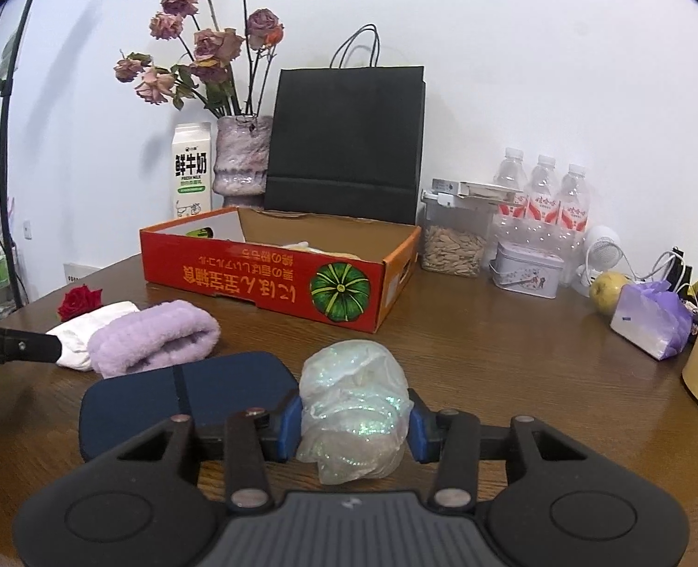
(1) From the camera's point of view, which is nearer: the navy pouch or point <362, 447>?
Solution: point <362, 447>
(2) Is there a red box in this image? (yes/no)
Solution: yes
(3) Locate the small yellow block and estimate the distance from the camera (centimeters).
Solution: small yellow block not visible
